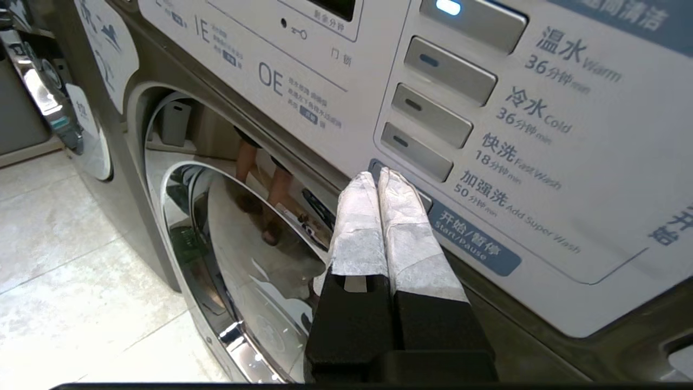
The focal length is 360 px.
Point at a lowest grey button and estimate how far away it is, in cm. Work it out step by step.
Location: (448, 126)
Opposite edges: (394, 95), (467, 137)
Span in the image = √((467 - 394)² + (137 - 95)²) = 84 px
True span ≈ 2.9 cm
Distance = focal length × true span / span in the image = 360 × 2.9 / 84 = 12.4 cm
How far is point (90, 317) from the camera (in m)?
1.036
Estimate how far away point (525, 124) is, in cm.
10.1
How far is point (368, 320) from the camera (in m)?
0.076
